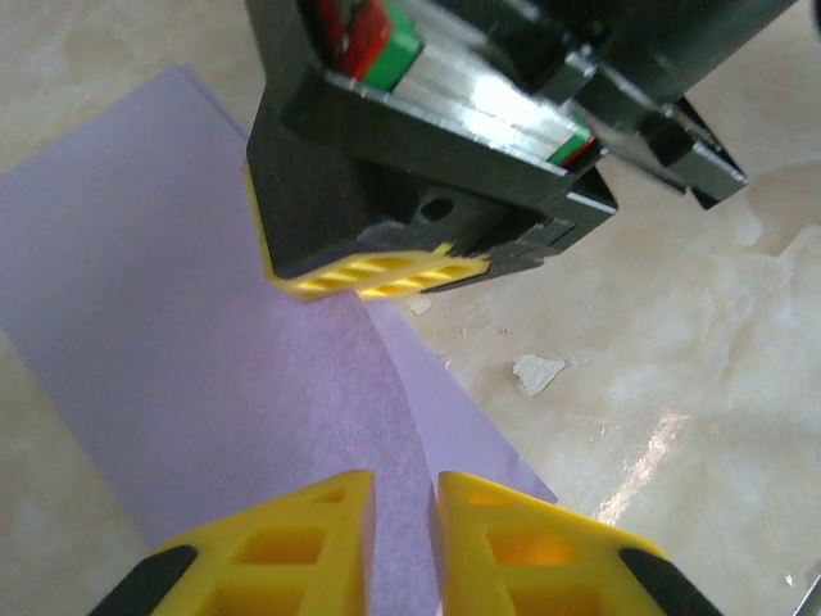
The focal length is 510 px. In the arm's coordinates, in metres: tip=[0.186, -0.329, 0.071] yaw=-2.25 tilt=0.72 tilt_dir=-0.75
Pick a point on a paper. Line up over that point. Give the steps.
Paper: at (214, 394)
Spot straight below the gripper: (392, 479)
Offset right in the image: about -0.056 m
Offset up in the image: about 0.024 m
Image right, in the arm's axes = (cos(yaw), sin(yaw)) = (cos(-2.25), sin(-2.25)) = (-0.628, -0.778)
Image up, in the arm's axes = (-sin(yaw), cos(yaw)) = (0.778, -0.628)
Move = offset right * image right + offset up * image up = -0.056 * (-0.628, -0.778) + 0.024 * (0.778, -0.628) = (0.054, 0.028) m
Goal = tip + move = (0.186, -0.329) + (0.054, 0.028) = (0.240, -0.301) m
Length of the move = sqrt(0.054^2 + 0.028^2) = 0.061 m
Lined up to begin with (within 0.02 m)? 0.061 >= 0.02, so no
